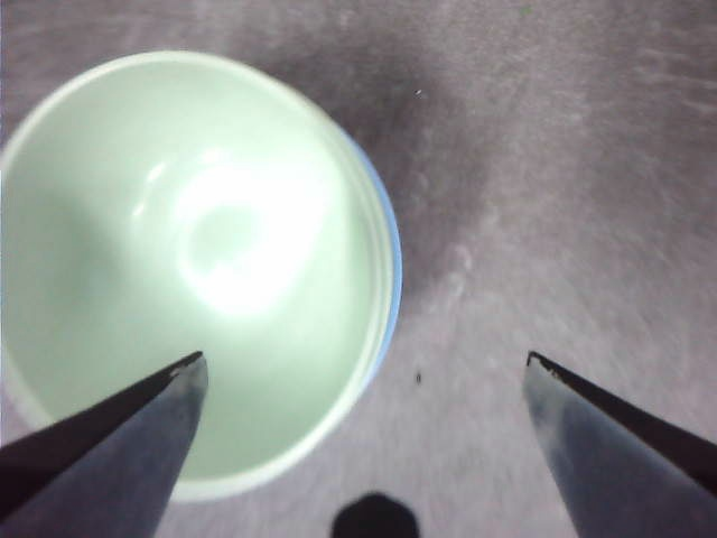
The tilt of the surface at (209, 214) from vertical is 66°.
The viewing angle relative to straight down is 13°.
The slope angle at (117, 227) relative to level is 69°.
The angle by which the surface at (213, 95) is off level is 71°.
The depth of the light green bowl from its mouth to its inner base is 6.9 cm.
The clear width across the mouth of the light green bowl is 13.0 cm.
